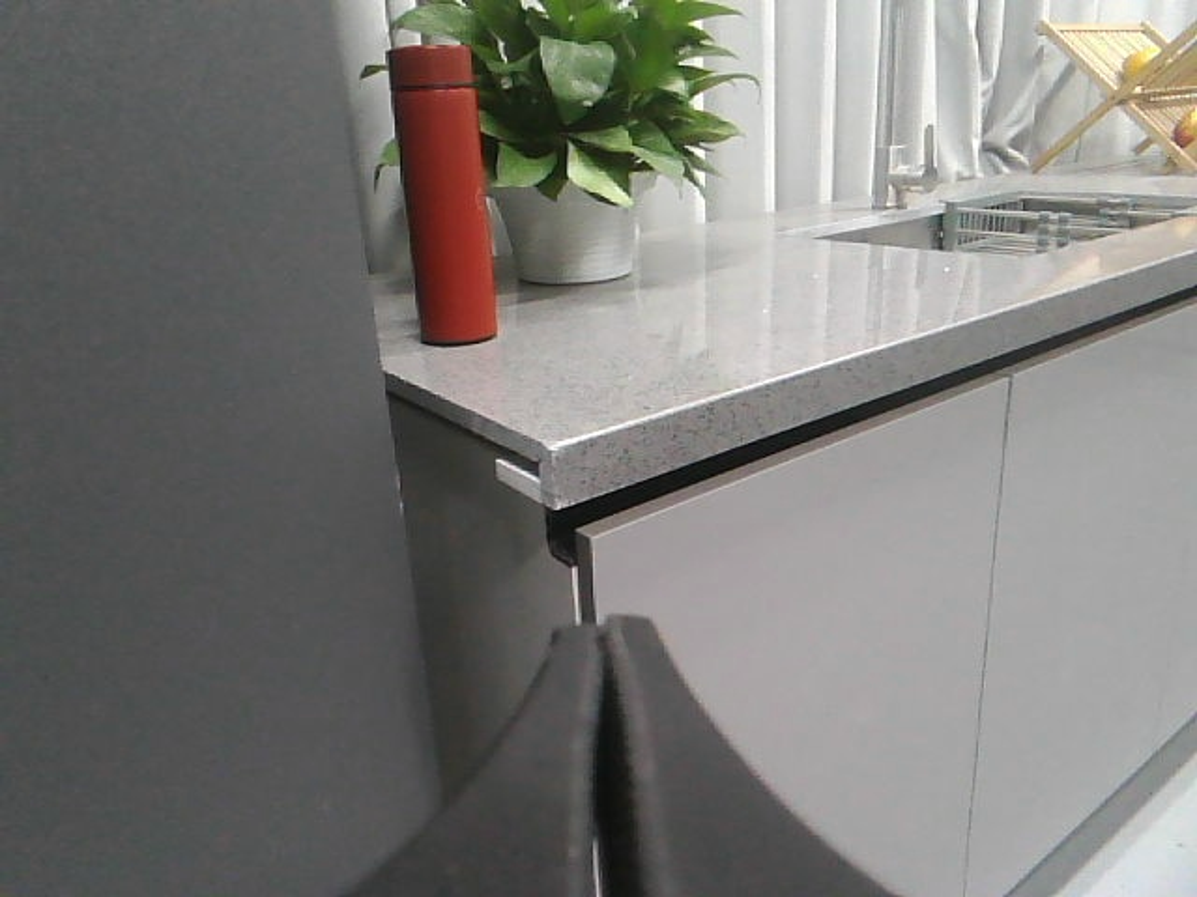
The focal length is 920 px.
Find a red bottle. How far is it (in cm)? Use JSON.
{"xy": [444, 197], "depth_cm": 77.4}
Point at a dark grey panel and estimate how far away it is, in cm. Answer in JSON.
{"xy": [171, 469], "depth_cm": 47.2}
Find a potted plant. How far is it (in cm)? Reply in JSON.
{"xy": [563, 113], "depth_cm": 92.1}
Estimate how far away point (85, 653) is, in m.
0.468
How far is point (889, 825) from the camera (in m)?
0.943
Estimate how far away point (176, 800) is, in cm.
51.7
